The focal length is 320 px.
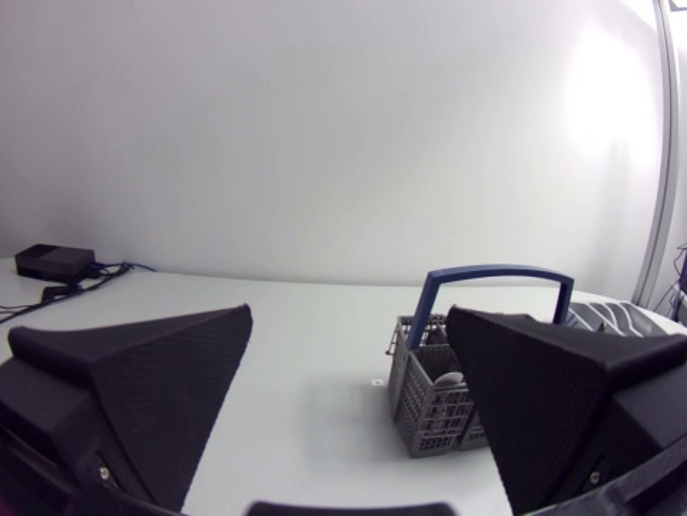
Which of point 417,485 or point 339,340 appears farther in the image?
point 339,340

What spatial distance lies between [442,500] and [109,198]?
0.919 m

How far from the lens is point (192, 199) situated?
28.01 inches

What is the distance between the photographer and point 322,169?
2.385 feet

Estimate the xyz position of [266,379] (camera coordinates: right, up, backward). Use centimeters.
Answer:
(-11.1, -17.7, -44.1)

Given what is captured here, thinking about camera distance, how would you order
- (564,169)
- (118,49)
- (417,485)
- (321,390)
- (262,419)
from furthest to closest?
(564,169)
(118,49)
(321,390)
(262,419)
(417,485)

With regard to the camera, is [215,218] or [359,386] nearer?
[359,386]

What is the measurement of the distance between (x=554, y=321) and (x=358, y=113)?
0.589 metres

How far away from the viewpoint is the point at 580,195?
0.840 metres

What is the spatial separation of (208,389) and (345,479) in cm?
29.6

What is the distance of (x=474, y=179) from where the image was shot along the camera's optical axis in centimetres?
77.9

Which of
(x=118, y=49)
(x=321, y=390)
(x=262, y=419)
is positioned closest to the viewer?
(x=262, y=419)

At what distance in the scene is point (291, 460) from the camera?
1.010ft

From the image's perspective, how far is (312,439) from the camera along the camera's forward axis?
0.343m

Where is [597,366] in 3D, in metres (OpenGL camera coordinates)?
(0.043, -0.019, -0.040)

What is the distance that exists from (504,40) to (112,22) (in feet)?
3.533

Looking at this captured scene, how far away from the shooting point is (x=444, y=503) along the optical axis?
255 mm

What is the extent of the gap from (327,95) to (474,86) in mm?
381

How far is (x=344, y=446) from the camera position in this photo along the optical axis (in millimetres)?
336

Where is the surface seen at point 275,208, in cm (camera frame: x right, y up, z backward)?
(-16.0, 11.5, -74.4)

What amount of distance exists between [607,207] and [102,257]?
1.638 m

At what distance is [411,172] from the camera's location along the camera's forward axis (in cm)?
75.4
